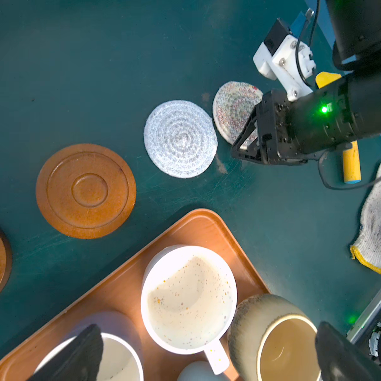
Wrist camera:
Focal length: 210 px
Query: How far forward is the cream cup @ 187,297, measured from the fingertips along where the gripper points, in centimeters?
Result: 13.9
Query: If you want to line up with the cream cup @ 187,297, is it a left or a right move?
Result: left
